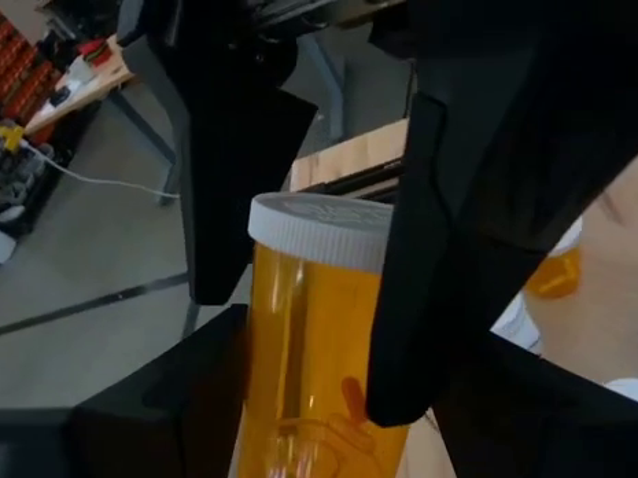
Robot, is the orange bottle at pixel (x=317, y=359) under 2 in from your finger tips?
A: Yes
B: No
A
